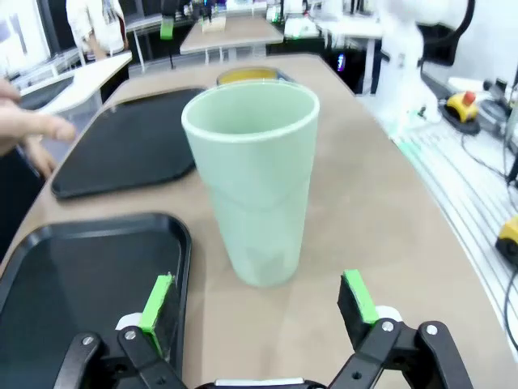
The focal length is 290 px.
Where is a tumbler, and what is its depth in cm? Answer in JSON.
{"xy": [255, 179], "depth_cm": 16.6}
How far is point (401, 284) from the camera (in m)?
0.241
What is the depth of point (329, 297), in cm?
24.2
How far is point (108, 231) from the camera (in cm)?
31.9
